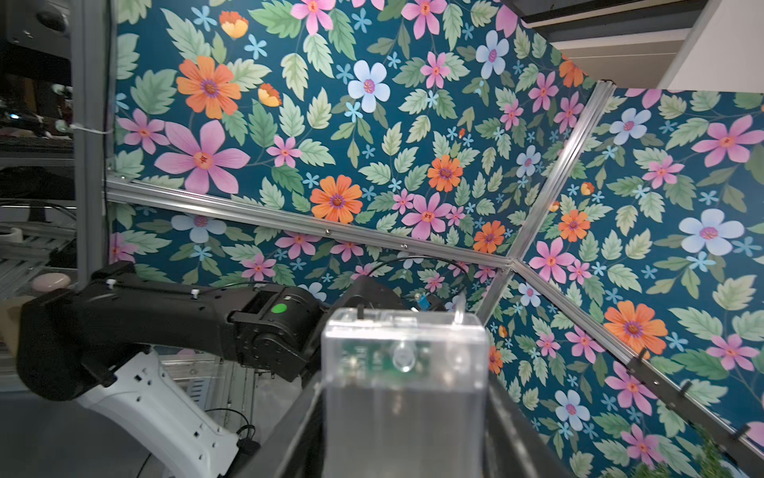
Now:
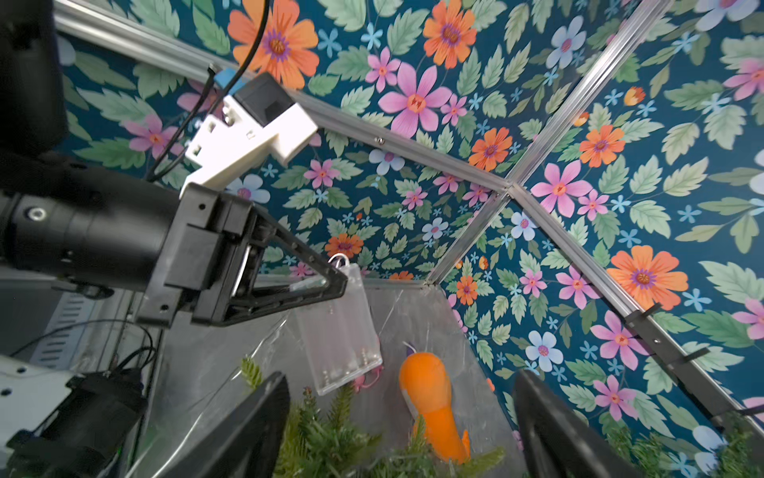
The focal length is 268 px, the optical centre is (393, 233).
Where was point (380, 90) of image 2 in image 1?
[402, 213]
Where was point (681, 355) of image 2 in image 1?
[677, 392]
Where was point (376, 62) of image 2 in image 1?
[398, 197]
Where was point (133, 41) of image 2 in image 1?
[259, 217]
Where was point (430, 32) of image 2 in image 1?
[432, 174]
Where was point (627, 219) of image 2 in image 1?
[607, 280]
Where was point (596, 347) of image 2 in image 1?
[614, 397]
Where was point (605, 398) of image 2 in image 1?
[635, 448]
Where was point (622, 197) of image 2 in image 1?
[599, 263]
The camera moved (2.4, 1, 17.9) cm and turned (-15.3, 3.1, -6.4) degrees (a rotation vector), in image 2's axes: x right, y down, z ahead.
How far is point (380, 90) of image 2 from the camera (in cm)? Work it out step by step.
Same point in image 1: (402, 213)
Lens distortion: small, but non-square pixels can throw off triangulation
Estimated depth ~ 48.1 cm
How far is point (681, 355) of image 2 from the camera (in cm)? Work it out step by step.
Same point in image 1: (677, 392)
Lens distortion: small, but non-square pixels can throw off triangulation
Estimated depth ~ 43.9 cm
